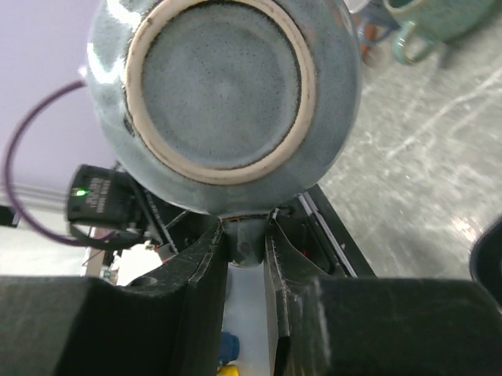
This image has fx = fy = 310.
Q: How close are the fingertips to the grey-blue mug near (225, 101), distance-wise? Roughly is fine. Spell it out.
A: six centimetres
